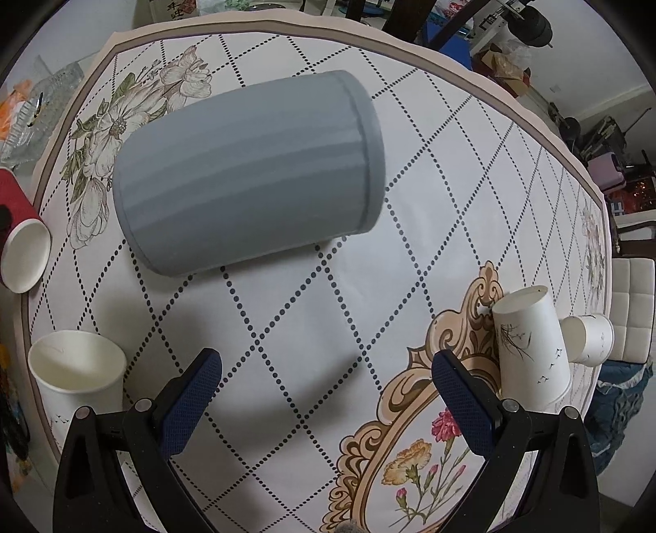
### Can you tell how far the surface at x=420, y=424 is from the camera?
16.5 centimetres

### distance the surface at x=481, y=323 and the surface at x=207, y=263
19.7 centimetres

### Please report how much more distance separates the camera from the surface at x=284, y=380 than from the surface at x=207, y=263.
4.9 centimetres

